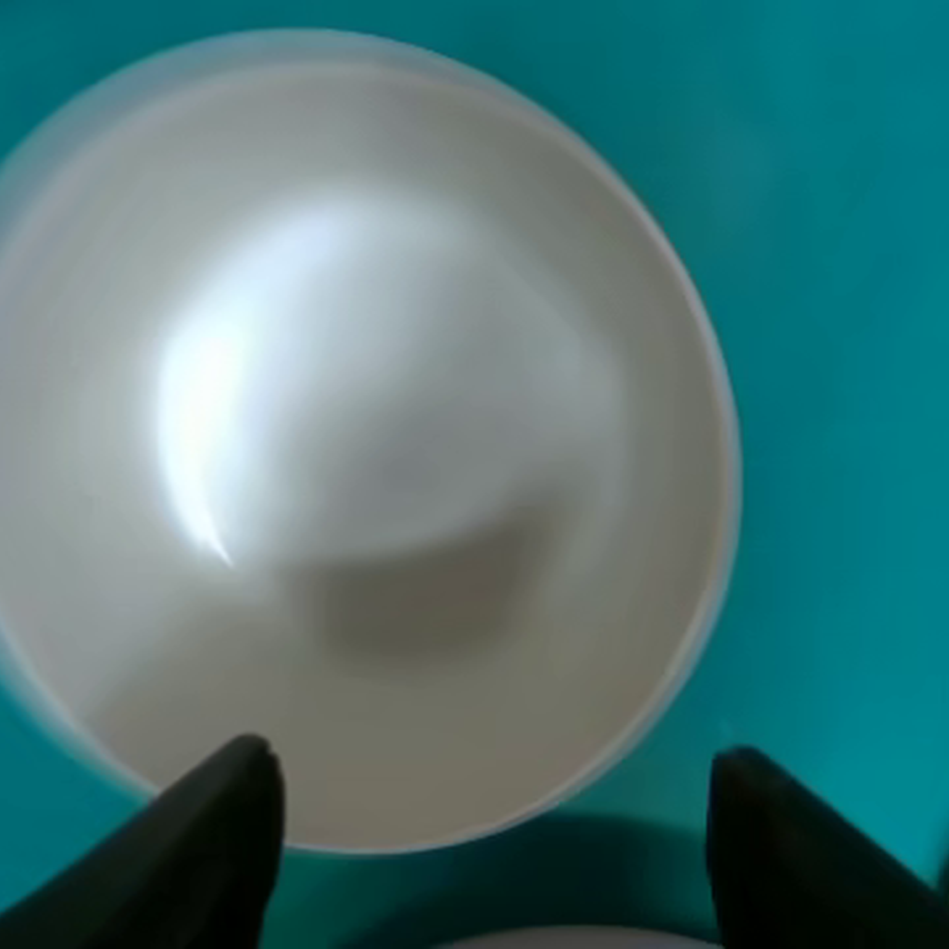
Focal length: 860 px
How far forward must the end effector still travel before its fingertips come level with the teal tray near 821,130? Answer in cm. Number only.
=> 10.4
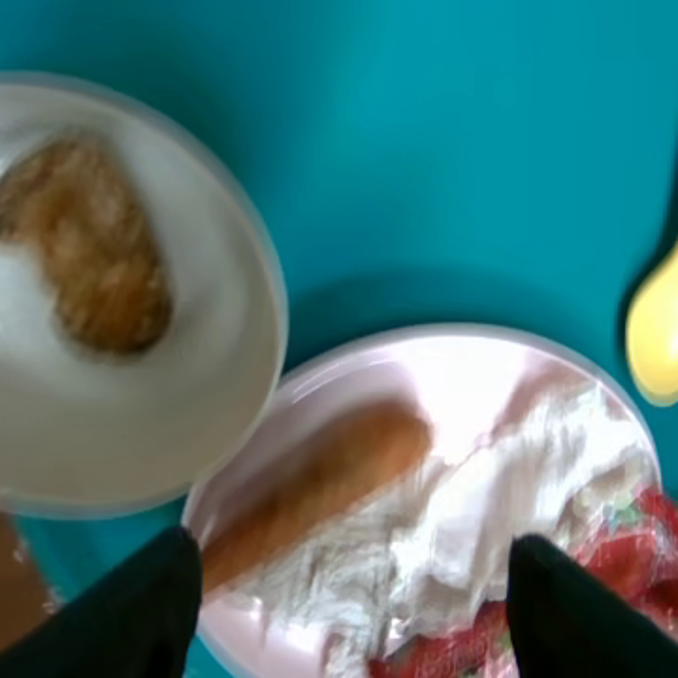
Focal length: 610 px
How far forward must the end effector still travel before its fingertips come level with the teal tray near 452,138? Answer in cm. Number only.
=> 13.1
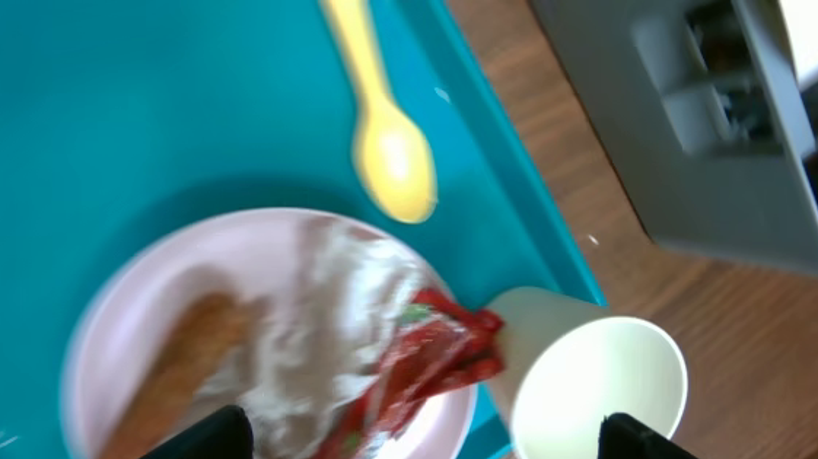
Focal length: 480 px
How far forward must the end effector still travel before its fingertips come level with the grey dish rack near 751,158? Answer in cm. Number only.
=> 10.6
